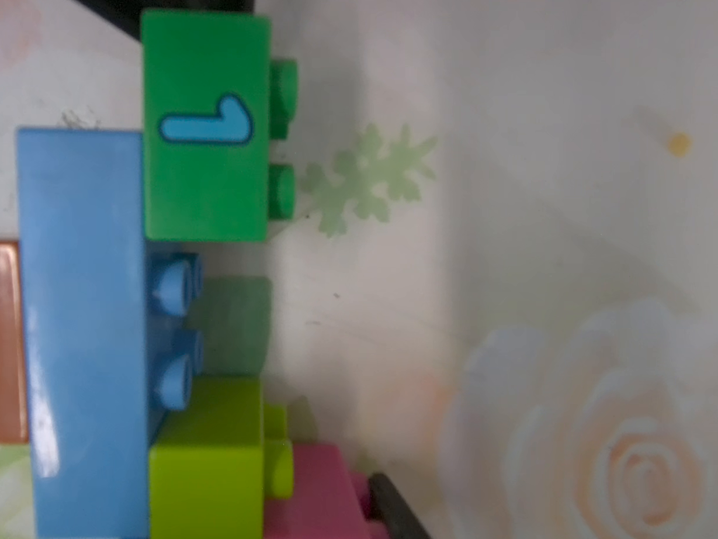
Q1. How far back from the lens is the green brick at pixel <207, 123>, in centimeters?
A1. 6.2 centimeters

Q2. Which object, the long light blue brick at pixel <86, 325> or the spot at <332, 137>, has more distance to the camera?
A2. the spot at <332, 137>

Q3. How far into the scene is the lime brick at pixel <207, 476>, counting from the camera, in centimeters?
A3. 6.6 centimeters

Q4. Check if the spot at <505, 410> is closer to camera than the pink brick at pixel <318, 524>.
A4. no

